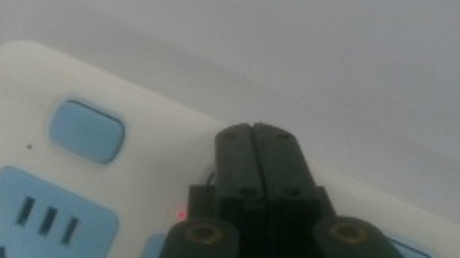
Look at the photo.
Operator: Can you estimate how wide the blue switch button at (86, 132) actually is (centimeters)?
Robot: 1.2 cm
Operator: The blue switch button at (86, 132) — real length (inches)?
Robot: 0.7 in
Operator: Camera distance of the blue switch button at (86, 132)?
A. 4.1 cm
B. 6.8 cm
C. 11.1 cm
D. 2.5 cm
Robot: C
